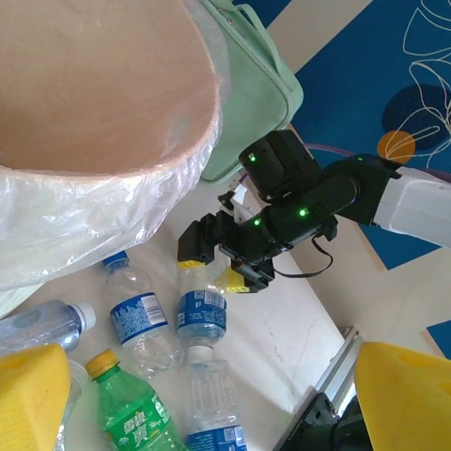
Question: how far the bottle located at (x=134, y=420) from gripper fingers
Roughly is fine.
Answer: The fingertips are 30cm from the bottle located at (x=134, y=420).

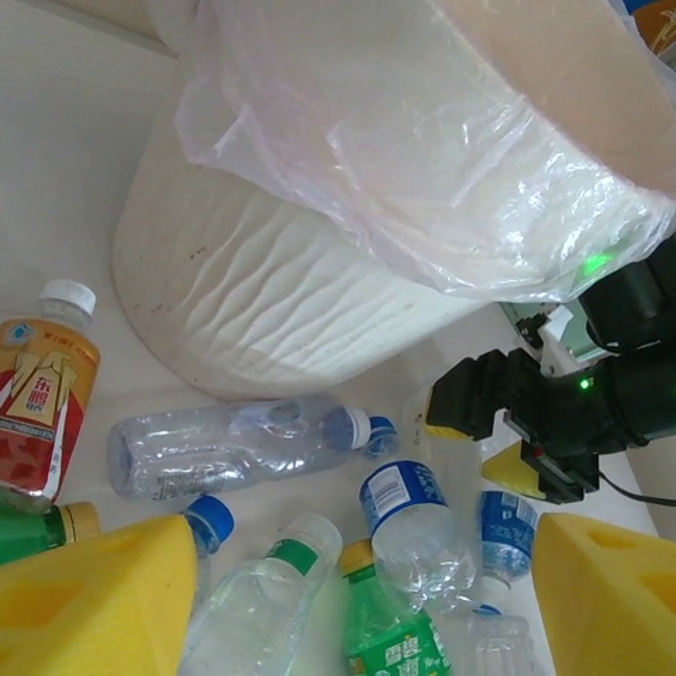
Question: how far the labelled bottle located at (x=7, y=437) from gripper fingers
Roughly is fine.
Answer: The fingertips are 24cm from the labelled bottle located at (x=7, y=437).

